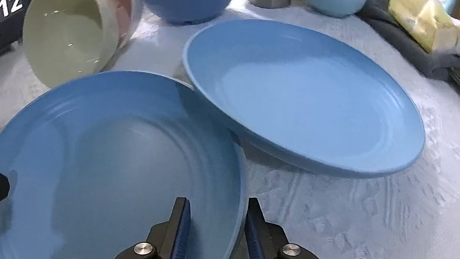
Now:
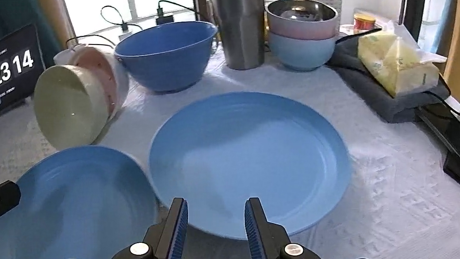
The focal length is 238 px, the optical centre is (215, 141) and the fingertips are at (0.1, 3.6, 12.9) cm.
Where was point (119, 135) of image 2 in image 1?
[131, 66]
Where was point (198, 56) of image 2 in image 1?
out of view
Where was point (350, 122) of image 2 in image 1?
[393, 70]
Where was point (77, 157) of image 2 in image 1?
[80, 90]
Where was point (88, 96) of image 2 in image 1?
[99, 13]
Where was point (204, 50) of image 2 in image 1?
out of view
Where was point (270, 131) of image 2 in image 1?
[312, 68]
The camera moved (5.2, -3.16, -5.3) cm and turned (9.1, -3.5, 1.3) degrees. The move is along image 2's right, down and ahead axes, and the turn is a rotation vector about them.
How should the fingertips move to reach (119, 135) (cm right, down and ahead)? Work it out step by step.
In image 1: (131, 66)
Lens distortion: large, but it has little effect on this depth
Corrected for the turn = (131, 66) rotated by (-9.1, 3.5, -1.3) degrees = (148, 109)
Parallax in x = 148 − 119 = 29 px
Pixels from centre = 148 − 215 = -67 px
Depth = (focal length × move right − pixels from centre × move ahead) ÷ parallax = (238 × 5.2 − (-67) × (-5.3)) ÷ 29 = (1237.6 − 355.1) ÷ 29 = 882.5 ÷ 29 = 30.4 cm
Right of the camera ≈ -13.1 cm
Down from the camera ≈ -0.8 cm
Offset = (right, down, depth) − fingertips = (-13.1, -0.8, 30.4) − (0.1, 3.6, 12.9) = (-13.2, -4.4, 17.5) cm
If I closed now, would that point be between the fingertips? no
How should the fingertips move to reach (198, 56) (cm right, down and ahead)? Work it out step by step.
In image 1: out of view, so can't triangulate
Depth by eye ≈ 31.4 cm
Right of the camera ≈ -2.3 cm
Down from the camera ≈ -11.7 cm
Offset = (right, down, depth) − fingertips = (-2.3, -11.7, 31.4) − (0.1, 3.6, 12.9) = (-2.4, -15.3, 18.5) cm
If I closed now, would that point be between the fingertips? no
